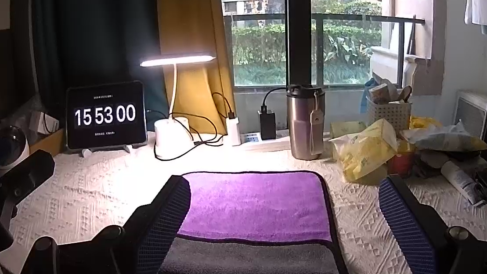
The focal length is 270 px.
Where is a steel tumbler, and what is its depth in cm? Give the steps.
Position in the image: (306, 122)
Endpoints: (306, 85), (306, 160)
Size in the image = 160 - 85 = 75 px
Real size ≈ 17.0 cm
Depth = focal length × real size / size in the image = 270 × 17.0 / 75 = 61.2 cm
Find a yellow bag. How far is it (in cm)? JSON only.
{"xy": [365, 151], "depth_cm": 47.5}
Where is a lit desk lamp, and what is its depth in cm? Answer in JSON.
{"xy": [173, 135], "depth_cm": 64.2}
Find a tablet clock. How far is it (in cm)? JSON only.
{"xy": [105, 116], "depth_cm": 62.6}
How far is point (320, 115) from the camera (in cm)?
57.1
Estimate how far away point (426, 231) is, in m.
0.07
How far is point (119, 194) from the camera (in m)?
0.44
